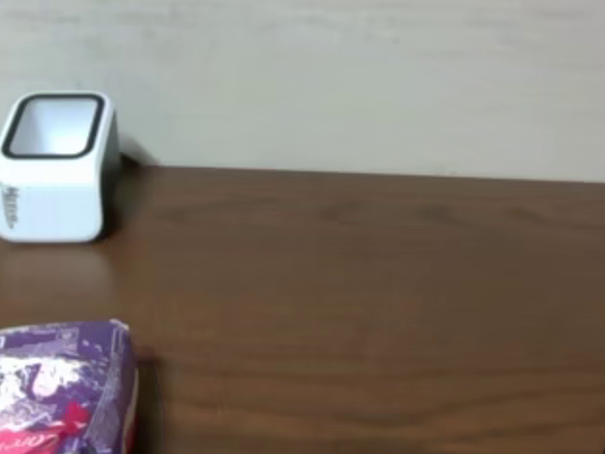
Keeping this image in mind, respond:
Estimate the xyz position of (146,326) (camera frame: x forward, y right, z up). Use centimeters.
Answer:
(38.9, -9.9, -6.3)

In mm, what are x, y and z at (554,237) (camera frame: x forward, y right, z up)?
(503, 199, -9)

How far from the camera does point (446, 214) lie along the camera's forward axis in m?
0.53

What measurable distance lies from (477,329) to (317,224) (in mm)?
169

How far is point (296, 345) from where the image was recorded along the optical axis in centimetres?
37.6

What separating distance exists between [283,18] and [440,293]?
27.6 cm

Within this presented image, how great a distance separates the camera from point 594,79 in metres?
0.56

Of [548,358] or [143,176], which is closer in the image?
[548,358]

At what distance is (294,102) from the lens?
57.9 cm

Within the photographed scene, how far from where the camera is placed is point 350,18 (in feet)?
1.78

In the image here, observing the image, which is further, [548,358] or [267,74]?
[267,74]

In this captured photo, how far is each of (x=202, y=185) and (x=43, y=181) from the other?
0.16 m

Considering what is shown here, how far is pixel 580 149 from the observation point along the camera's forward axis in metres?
0.59

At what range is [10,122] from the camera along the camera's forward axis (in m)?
0.49

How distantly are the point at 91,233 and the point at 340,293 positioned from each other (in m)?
0.20

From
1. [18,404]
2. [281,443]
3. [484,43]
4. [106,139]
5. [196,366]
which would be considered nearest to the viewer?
[18,404]

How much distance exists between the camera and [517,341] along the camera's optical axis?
384mm

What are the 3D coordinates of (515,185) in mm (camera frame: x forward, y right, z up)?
(588, 196, 37)

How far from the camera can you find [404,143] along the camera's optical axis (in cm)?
59.1

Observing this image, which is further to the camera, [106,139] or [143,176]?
[143,176]

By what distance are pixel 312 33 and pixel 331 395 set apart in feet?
1.10

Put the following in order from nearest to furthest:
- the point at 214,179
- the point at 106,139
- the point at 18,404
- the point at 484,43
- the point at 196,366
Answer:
the point at 18,404, the point at 196,366, the point at 106,139, the point at 484,43, the point at 214,179

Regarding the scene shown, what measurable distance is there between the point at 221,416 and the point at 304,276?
144 mm
